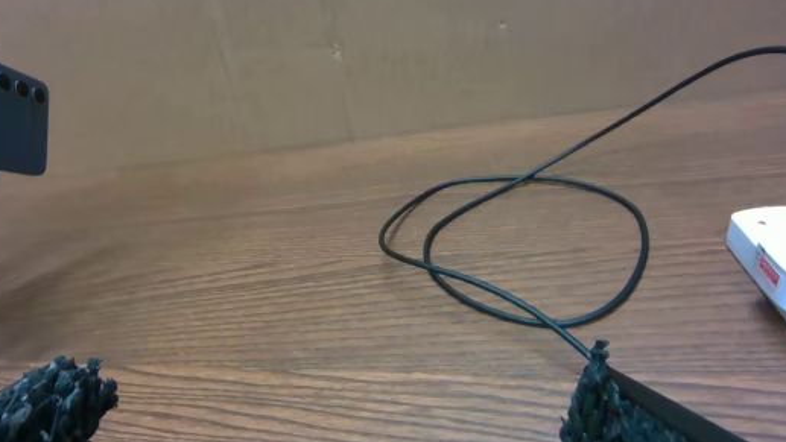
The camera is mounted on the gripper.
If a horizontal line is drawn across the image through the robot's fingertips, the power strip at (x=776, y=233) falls above it.
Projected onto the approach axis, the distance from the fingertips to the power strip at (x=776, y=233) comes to 203mm.
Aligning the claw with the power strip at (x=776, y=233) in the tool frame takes 275mm right and 72mm down.
